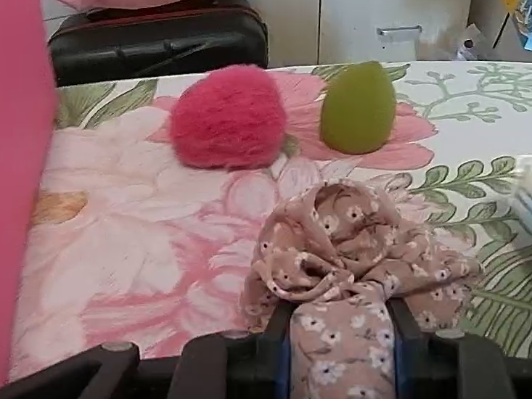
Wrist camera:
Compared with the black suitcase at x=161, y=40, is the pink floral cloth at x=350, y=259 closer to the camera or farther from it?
Closer
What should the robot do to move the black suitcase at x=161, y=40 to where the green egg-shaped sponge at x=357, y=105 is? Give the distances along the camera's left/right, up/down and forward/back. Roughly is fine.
26 cm right, 17 cm down, 46 cm back
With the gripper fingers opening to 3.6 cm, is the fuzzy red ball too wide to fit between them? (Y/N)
Y
